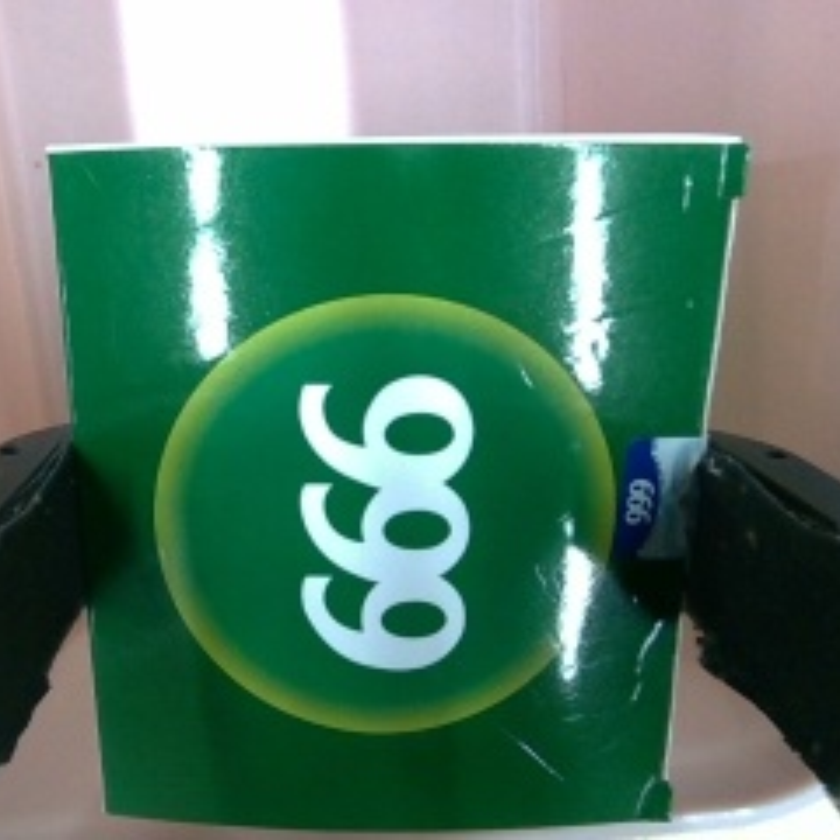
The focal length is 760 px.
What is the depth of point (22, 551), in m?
0.075
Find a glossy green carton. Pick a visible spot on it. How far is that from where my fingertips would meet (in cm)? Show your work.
Where the fingertips would meet: pixel (370, 463), depth ~ 11.2 cm
Glossy green carton: pixel (393, 351), depth ~ 8.2 cm
Forward = object depth - fingertip depth = 8.2 - 11.2 = -3.0 cm
Right of the fingertips ~ 0.0 cm
Down from the fingertips ~ -1.4 cm
Distance = sqrt(forward**2 + right**2 + down**2) = sqrt((-3.0)**2 + 0.0**2 + (-1.4)**2) = 3.3 cm
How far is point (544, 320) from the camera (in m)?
0.081
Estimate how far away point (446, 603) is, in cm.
8.8
